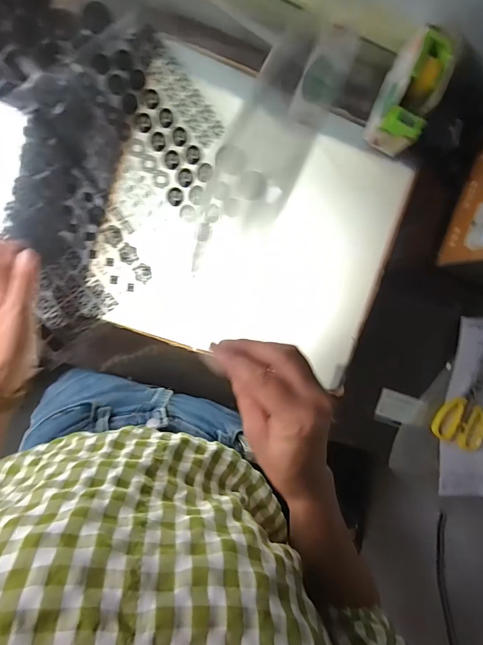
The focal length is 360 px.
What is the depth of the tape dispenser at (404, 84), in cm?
50.4
